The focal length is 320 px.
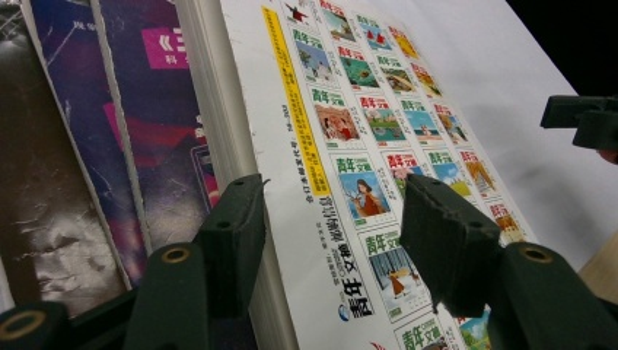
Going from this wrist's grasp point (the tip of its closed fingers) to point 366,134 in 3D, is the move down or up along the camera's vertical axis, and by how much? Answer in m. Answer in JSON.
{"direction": "up", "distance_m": 0.030}

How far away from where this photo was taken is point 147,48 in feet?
0.50

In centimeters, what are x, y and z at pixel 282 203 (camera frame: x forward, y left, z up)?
(10.2, 0.9, -0.9)

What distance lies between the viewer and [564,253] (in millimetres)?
263

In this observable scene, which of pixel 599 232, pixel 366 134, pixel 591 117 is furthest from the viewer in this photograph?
pixel 599 232

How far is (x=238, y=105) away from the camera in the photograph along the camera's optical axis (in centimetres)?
11.0

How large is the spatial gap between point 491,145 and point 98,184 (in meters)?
0.31

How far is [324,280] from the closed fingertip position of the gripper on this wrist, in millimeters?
29

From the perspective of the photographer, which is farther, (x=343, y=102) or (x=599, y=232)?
(x=599, y=232)

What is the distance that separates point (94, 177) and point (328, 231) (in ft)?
0.31

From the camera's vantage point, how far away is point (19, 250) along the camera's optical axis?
10.7 centimetres

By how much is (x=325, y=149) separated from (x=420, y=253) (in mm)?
74

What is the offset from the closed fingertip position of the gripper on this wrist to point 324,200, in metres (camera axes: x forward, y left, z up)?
(0.021, 0.003, -0.003)

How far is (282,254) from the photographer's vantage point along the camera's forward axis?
0.306 ft

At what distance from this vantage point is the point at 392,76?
8.75 inches

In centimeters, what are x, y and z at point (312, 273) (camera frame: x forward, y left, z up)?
(9.7, -0.1, -3.0)

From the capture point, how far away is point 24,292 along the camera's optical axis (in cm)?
10.3

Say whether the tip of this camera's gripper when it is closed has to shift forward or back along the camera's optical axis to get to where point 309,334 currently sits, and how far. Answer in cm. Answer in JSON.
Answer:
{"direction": "back", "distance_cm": 2.1}

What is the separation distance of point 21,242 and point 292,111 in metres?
0.11

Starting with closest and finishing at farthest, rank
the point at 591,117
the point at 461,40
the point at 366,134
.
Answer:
the point at 366,134 < the point at 591,117 < the point at 461,40

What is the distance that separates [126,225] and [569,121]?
308mm

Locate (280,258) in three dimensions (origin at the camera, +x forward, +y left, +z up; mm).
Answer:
(92, 8, -24)

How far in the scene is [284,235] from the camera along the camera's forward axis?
0.319 feet

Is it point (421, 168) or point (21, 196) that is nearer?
point (21, 196)

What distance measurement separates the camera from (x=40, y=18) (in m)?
0.14

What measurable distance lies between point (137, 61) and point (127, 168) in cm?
5.3
